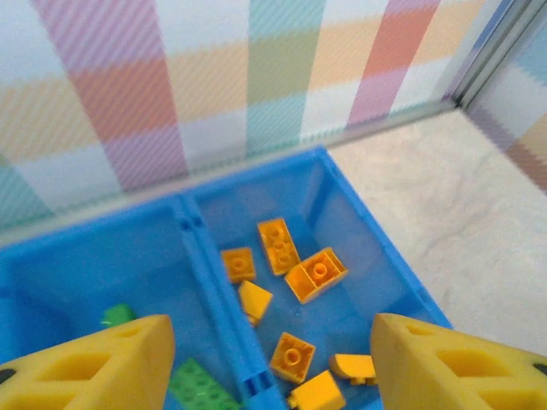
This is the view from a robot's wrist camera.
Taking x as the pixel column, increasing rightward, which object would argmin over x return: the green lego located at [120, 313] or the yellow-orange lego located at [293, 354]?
the green lego
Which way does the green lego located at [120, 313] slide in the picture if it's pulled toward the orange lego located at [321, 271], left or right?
right
